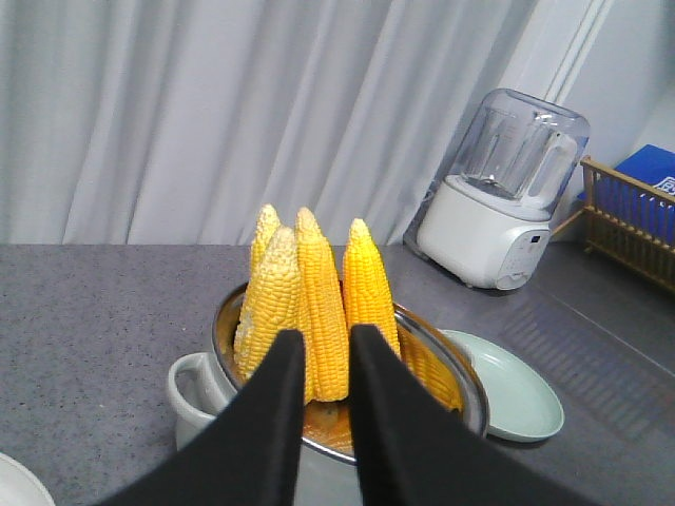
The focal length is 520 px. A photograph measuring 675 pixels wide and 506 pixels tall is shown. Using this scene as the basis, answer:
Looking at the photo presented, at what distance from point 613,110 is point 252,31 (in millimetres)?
959

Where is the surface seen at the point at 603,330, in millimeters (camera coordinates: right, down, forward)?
(564, 199, 1064)

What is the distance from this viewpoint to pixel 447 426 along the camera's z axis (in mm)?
78

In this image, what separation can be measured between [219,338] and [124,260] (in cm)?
38.1

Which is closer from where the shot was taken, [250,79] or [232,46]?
[232,46]

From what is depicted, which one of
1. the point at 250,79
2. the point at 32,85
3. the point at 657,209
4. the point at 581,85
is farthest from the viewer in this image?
the point at 657,209

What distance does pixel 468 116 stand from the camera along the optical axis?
3.365ft

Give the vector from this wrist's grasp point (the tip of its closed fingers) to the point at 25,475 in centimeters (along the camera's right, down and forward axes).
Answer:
(-20.9, 14.1, 24.8)

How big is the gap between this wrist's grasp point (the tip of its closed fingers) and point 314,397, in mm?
394

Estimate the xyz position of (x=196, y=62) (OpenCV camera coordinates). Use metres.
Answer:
(-0.165, -0.219, 0.679)

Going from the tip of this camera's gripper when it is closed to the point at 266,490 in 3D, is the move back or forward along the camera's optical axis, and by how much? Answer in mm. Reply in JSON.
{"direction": "back", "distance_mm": 60}

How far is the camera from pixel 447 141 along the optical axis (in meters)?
0.983

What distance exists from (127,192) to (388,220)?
52.7 cm

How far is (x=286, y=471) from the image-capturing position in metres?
0.071

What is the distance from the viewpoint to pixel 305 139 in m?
0.864

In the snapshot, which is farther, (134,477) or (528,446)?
(528,446)

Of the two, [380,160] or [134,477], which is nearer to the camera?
[134,477]

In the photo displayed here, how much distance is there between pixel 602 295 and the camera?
4.149 ft

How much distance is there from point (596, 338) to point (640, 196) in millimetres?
437

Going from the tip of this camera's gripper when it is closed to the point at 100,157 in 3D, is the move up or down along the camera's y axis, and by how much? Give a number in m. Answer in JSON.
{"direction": "up", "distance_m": 0.123}

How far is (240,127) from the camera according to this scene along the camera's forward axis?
0.786 metres

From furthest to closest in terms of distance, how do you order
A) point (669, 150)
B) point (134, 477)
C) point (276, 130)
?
point (669, 150) → point (276, 130) → point (134, 477)

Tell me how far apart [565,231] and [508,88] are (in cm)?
62.5

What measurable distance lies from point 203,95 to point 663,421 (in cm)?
83.6

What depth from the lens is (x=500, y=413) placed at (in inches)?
26.56

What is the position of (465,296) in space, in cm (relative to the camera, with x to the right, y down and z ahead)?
(26.9, 12.4, 99.9)

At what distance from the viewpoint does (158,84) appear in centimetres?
67.8
